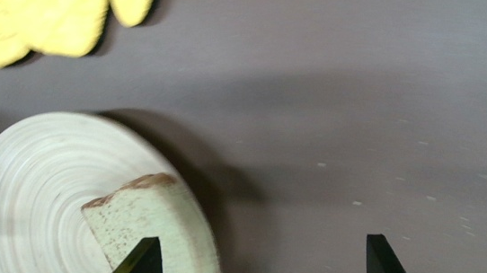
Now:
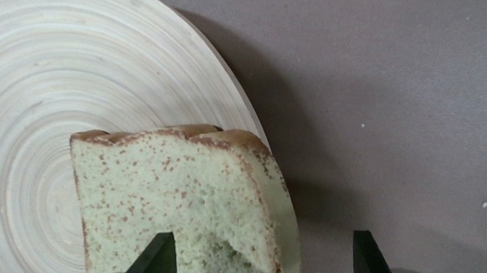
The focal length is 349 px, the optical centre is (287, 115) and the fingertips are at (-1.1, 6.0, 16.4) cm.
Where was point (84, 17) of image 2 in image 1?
[62, 137]
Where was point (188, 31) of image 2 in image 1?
[116, 129]
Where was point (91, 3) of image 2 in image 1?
[62, 129]
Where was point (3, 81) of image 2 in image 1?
[34, 189]
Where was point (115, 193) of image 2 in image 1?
[114, 231]
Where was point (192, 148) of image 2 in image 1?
[138, 192]
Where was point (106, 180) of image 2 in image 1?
[107, 225]
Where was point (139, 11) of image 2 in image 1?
[88, 126]
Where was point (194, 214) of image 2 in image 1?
[151, 227]
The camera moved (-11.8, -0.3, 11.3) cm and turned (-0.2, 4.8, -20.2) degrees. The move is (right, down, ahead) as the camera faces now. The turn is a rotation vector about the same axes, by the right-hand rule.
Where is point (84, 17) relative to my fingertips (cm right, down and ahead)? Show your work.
In image 1: (62, 137)
Lens distortion: small
Without the rotation = (62, 137) rotated by (0.2, -4.8, 20.2) degrees = (26, 48)
Parallax in x = 26 - 84 = -58 px
Pixels from centre = 26 - 287 = -261 px
Depth = (focal length * move right - pixels from centre * move ahead) / parallax = (349 * (-11.8) - (-261) * 11.3) / (-58) = (-4118.2 - (-2949.3)) / (-58) = -1168.9 / (-58) = 20.2 cm
Right of the camera: about -11.9 cm
Down from the camera: about -5.7 cm
Offset = (right, down, depth) - fingertips = (-11.9, -5.7, 20.2) - (-1.1, 6.0, 16.4) = (-10.8, -11.7, 3.8) cm
Would closing now pinch that exact spot? no
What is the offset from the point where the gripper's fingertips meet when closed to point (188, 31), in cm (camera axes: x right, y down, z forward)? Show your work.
In image 1: (116, 129)
Lens distortion: small
Without the rotation = (116, 129) rotated by (0.2, -4.8, 20.2) degrees = (85, 60)
Parallax in x = 85 - 188 = -103 px
Pixels from centre = 85 - 287 = -202 px
Depth = (focal length * move right - pixels from centre * move ahead) / parallax = (349 * (-11.8) - (-202) * 11.3) / (-103) = (-4118.2 - (-2282.6)) / (-103) = -1835.6 / (-103) = 17.8 cm
Right of the camera = (x - centre x) * depth / focal length = (188 - 287) * 17.8 / 349 = -5.0 cm
Down from the camera = (y - centre y) * depth / focal length = (31 - 115) * 17.8 / 349 = -4.3 cm
Offset = (right, down, depth) - fingertips = (-5.0, -4.3, 17.8) - (-1.1, 6.0, 16.4) = (-3.9, -10.3, 1.4) cm
Would closing now pinch that exact spot? no
